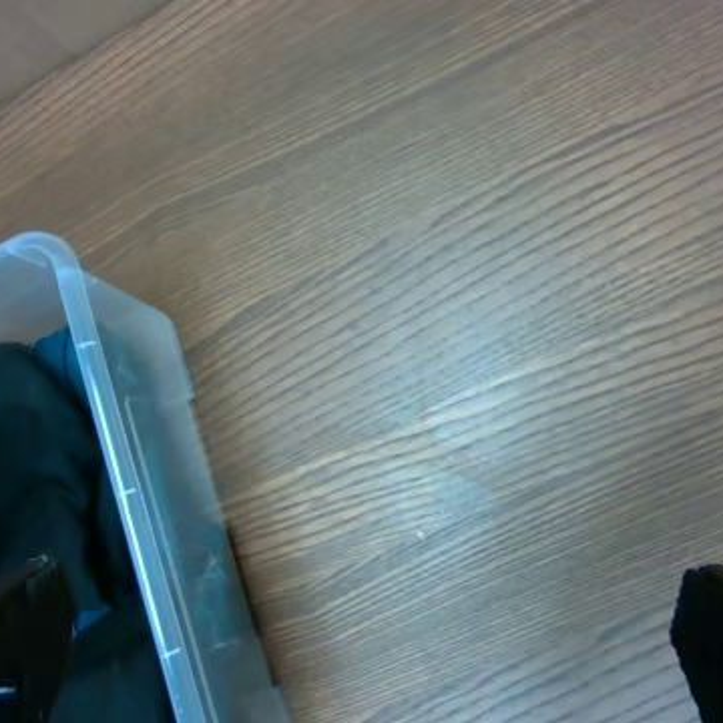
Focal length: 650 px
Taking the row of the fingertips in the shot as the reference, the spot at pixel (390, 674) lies below it.
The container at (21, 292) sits 36.8 centimetres from the gripper's fingertips.
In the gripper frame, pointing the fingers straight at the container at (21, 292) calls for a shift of 21.3 centimetres left and 5.3 centimetres down.
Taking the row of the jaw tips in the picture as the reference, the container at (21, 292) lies above it.
